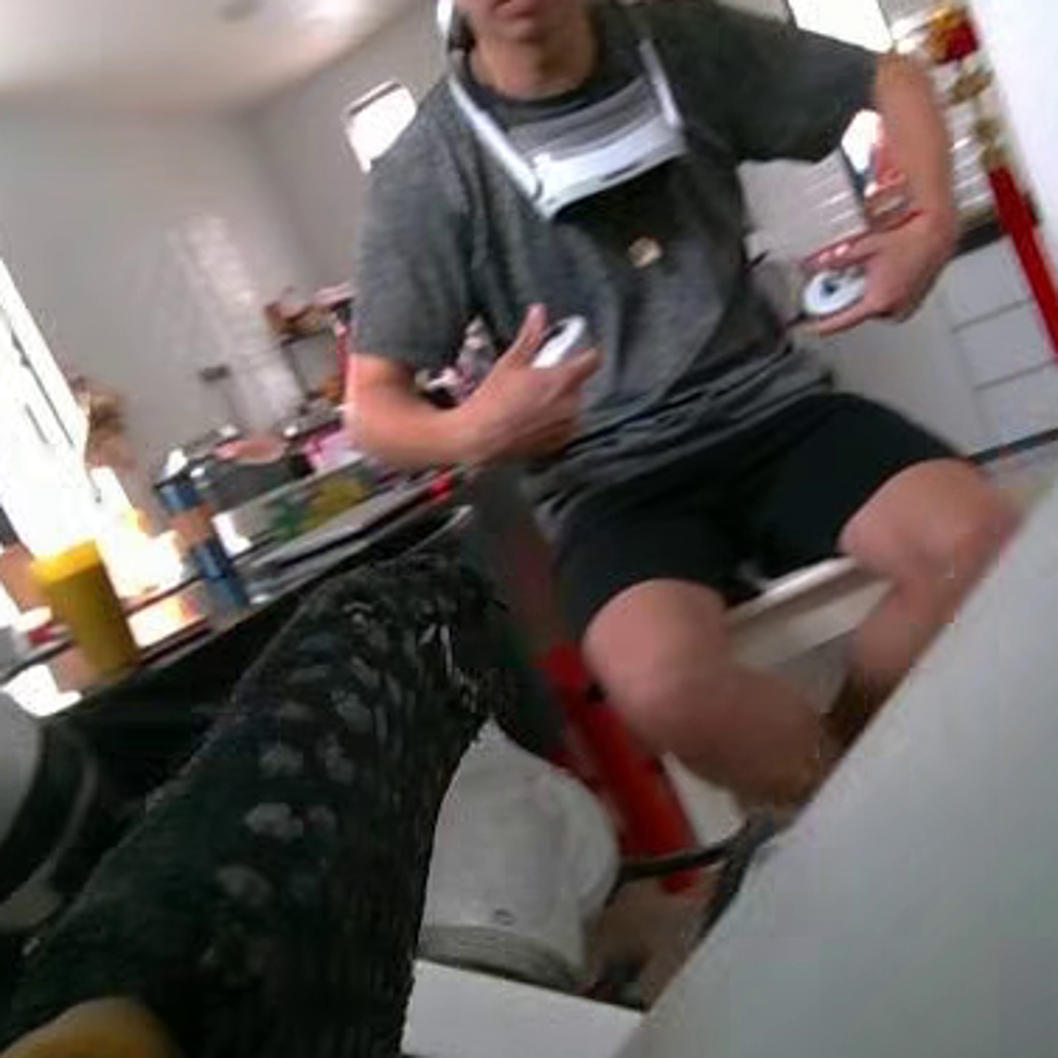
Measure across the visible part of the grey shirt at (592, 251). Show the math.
Physical size ≈ 36.6 cm
Endpoints: (367, 218), (750, 275)
Size in pixels = √((750 − 367)² + (275 − 218)²) = 387 px
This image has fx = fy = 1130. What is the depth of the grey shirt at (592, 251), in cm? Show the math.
Depth = focal length × physical size / size in pixels = 1130 × 36.6 / 387 = 106.9 cm
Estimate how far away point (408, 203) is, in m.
1.034
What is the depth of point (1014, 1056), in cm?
8.1
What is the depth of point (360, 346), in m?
1.055
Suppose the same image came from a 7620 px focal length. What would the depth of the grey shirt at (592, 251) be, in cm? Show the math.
Depth = focal length × physical size / size in pixels = 7620 × 36.6 / 387 = 720.7 cm
